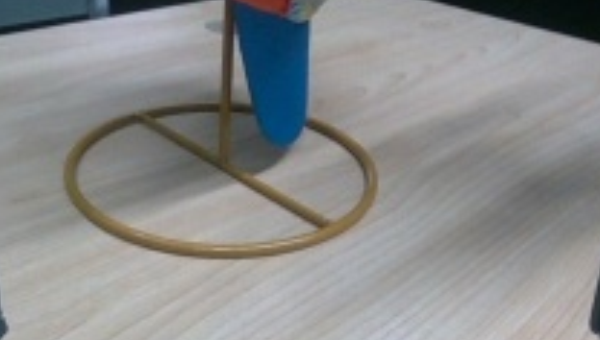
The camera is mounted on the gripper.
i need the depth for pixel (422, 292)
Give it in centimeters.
25.1
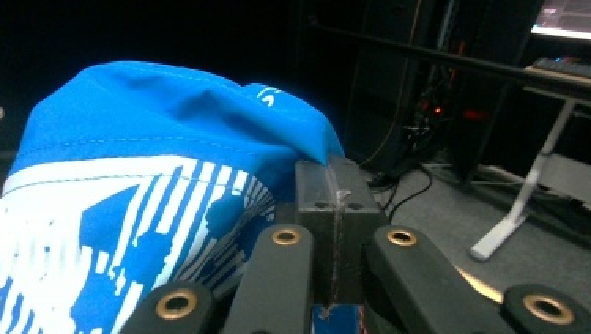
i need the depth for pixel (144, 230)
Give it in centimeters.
9.0
